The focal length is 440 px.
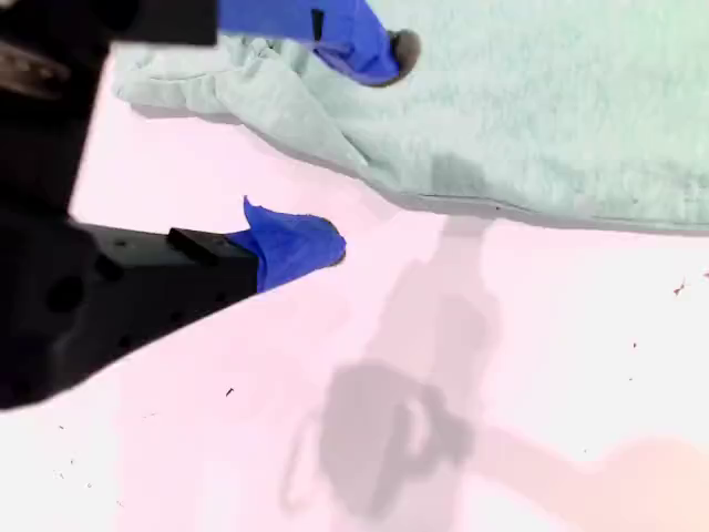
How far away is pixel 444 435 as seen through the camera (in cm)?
15.3

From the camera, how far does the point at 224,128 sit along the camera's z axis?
0.222m

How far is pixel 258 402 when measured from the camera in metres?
0.193

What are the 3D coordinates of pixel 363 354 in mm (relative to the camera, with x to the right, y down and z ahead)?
(2, 32, 172)

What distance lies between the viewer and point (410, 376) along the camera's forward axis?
0.162m

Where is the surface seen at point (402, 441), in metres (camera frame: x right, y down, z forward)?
(0.016, 0.062, 0.160)

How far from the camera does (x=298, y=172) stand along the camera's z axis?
0.644 ft

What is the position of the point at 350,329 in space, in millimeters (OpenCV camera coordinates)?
(-3, 23, 177)

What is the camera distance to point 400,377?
164 mm

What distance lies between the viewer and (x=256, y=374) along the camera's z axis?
0.195 metres

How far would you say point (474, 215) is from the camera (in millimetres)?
157

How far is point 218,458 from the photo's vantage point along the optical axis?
0.199m
